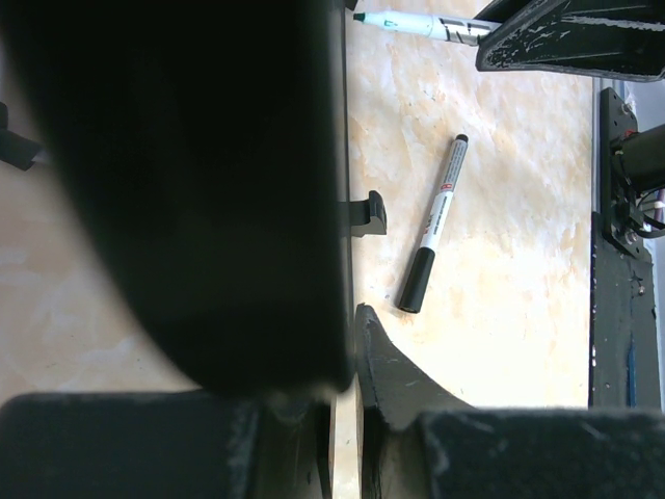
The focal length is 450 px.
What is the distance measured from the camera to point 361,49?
0.931ft

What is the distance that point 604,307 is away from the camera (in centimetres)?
39.5

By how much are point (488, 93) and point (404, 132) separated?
0.390 ft

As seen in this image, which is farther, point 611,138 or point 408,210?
point 611,138

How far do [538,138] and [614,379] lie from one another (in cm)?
22.1

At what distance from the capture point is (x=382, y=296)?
251mm

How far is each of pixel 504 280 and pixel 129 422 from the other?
0.32 meters

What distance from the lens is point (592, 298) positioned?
0.39 metres

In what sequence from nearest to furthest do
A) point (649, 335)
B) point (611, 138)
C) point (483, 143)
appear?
point (483, 143), point (649, 335), point (611, 138)

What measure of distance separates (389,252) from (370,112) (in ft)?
0.29

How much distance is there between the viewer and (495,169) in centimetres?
34.4

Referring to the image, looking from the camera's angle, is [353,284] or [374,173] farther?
[374,173]

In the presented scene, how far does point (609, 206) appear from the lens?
16.99 inches

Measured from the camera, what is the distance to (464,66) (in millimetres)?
349

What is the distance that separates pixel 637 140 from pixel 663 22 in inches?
12.69

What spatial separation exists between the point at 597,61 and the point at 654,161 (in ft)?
1.03

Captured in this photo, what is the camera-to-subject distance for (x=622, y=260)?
43.6cm

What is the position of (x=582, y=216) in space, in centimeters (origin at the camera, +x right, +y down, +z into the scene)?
(23.5, -3.1, 41.4)

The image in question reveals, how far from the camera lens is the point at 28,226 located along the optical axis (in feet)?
0.53

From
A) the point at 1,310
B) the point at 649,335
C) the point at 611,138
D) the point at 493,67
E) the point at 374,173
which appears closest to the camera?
the point at 1,310

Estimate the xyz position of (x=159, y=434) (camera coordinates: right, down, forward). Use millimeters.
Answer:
(-13, 14, 34)

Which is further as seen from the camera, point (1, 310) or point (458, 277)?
point (458, 277)

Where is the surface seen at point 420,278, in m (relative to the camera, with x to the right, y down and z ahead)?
(0.051, 0.016, 0.258)
